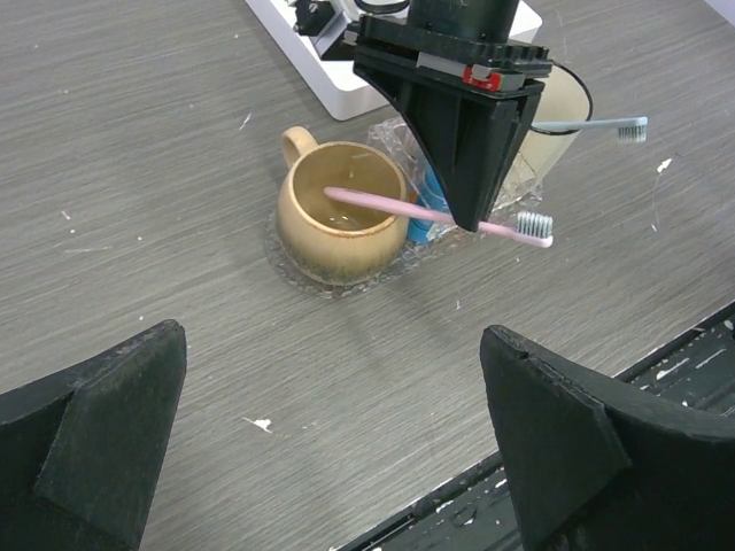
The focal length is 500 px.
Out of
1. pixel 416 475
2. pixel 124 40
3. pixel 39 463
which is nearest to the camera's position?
pixel 39 463

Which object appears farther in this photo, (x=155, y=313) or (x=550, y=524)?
(x=155, y=313)

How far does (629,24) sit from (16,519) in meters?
0.795

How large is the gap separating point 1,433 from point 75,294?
362mm

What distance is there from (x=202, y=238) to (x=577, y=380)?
1.226 ft

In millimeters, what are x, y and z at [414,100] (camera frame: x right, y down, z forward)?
(27, -102, 292)

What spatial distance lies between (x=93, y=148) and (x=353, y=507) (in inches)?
15.09

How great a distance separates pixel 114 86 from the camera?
0.478 m

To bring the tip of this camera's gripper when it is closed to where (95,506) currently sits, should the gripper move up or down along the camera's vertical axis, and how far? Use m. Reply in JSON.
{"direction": "down", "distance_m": 0.026}

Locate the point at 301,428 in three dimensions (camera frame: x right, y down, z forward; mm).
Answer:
(-50, 114, 366)

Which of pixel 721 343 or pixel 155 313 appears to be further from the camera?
pixel 721 343

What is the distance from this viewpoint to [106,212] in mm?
416

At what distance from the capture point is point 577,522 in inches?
3.59

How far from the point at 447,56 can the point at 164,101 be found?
0.337 metres

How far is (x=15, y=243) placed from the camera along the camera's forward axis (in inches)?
15.34

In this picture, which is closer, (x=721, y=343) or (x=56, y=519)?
(x=56, y=519)

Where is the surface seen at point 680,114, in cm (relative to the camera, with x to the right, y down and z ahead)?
(36.4, -18.8, 59.7)

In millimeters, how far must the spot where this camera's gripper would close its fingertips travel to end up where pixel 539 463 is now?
67

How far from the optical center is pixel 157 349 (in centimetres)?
12.4

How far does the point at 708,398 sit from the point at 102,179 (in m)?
0.559

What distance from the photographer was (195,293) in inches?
15.66

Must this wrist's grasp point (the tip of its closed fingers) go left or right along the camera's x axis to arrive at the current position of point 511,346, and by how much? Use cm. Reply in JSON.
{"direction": "right", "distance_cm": 4.7}

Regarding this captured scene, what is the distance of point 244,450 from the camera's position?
0.352 metres

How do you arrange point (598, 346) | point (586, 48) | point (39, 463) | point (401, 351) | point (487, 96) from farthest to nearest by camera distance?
point (586, 48), point (598, 346), point (401, 351), point (487, 96), point (39, 463)

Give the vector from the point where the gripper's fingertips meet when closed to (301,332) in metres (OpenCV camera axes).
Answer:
(-0.043, 0.027, 0.250)

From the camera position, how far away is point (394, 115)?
1.716 feet

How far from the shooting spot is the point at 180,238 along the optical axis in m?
0.418
